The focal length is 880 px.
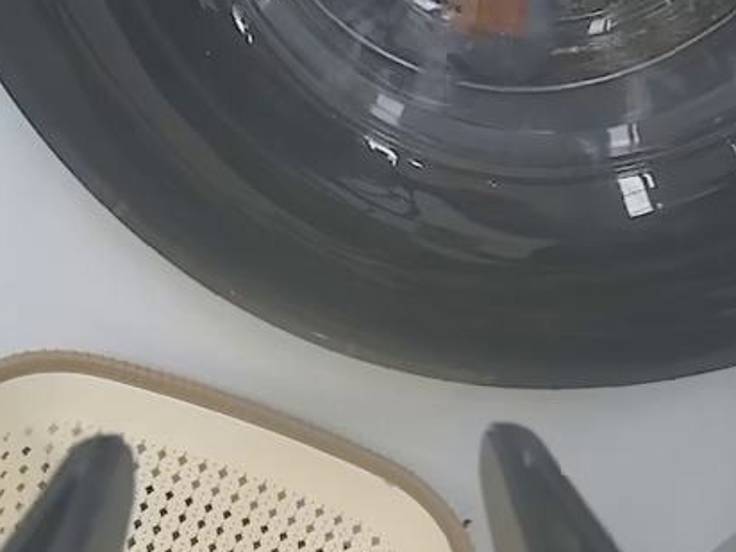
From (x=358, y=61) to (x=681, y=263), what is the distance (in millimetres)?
161

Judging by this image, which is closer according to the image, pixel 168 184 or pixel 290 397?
pixel 168 184

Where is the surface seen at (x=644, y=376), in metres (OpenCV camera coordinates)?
(0.122, 0.045, 0.388)

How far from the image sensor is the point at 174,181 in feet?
1.179

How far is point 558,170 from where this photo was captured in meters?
0.383

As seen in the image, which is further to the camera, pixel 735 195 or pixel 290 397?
pixel 290 397

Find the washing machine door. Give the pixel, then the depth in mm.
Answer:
(47, 34), 326 mm

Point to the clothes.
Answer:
[493, 6]

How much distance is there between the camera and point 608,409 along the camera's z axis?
0.462 m

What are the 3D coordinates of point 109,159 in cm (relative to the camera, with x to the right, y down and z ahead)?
(-10.6, -4.7, 35.4)

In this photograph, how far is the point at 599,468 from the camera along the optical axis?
48.9 cm

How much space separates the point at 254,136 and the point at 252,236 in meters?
0.043

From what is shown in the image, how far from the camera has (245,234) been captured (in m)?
0.370

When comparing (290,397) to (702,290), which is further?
(290,397)

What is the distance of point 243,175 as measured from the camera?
361 millimetres

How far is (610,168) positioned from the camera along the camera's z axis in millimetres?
384

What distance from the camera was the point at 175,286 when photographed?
1.407 ft

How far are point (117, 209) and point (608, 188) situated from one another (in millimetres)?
212

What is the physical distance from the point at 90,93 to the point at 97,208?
0.077m
